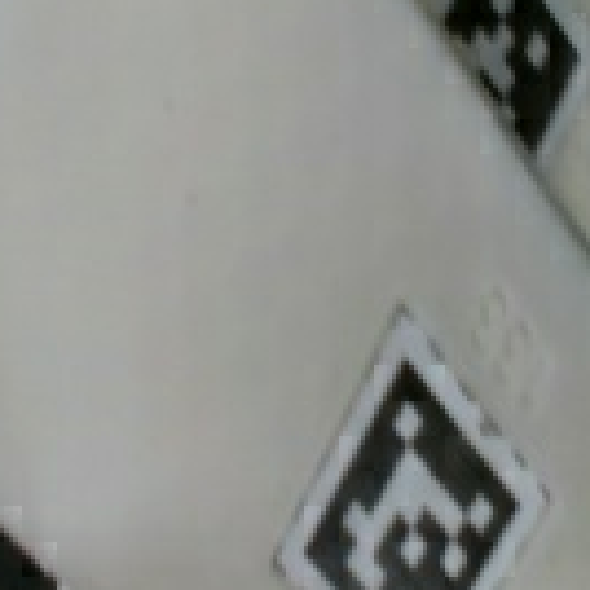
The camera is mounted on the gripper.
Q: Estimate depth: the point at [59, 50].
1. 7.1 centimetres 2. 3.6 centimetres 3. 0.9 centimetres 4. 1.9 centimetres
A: 1
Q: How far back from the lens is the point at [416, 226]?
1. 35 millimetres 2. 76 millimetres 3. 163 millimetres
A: 2
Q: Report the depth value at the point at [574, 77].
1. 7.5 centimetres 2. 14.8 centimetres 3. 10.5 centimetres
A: 3
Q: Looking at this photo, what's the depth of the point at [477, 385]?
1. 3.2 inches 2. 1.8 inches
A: 1
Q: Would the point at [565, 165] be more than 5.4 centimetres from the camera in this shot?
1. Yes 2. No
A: 1
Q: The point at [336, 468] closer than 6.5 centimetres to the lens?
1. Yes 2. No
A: 2
